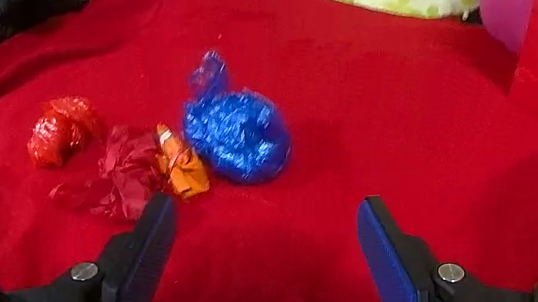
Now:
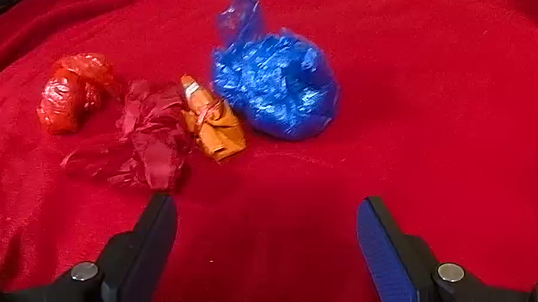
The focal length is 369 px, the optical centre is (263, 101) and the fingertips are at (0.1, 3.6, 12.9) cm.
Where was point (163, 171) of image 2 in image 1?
[137, 205]
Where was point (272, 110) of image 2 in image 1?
[232, 157]
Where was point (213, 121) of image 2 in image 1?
[182, 165]
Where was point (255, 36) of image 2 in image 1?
[221, 93]
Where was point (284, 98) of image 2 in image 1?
[242, 148]
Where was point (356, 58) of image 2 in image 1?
[310, 113]
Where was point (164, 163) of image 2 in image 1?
[139, 199]
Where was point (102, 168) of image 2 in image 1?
[85, 199]
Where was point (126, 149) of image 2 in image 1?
[106, 185]
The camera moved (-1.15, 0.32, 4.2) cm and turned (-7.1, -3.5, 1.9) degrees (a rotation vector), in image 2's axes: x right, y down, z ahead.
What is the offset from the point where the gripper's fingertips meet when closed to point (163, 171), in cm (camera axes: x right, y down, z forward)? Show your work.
In image 1: (137, 205)
Lens distortion: too large to triangulate
Depth ≈ 20.9 cm
Right of the camera ≈ -5.9 cm
Down from the camera ≈ 4.1 cm
Offset = (right, down, depth) − fingertips = (-5.9, 4.1, 20.9) − (0.1, 3.6, 12.9) = (-6.0, 0.5, 8.0) cm
Would closing now pinch that exact spot? no
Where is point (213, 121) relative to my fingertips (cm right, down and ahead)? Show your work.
In image 1: (182, 165)
Lens distortion: small
Corrected for the turn = (182, 165) rotated by (7.1, 3.5, -1.9) degrees = (208, 120)
Disparity in x = 208 − 213 = -5 px, too small to triangulate
Depth ≈ 24.7 cm
Right of the camera = (x − centre x) × depth ÷ focal length = (213 − 263) × 24.7 ÷ 369 = -3.3 cm
Down from the camera = (y − centre y) × depth ÷ focal length = (121 − 101) × 24.7 ÷ 369 = 1.3 cm
Offset = (right, down, depth) − fingertips = (-3.3, 1.3, 24.7) − (0.1, 3.6, 12.9) = (-3.4, -2.3, 11.8) cm
Would closing now pinch that exact spot? no
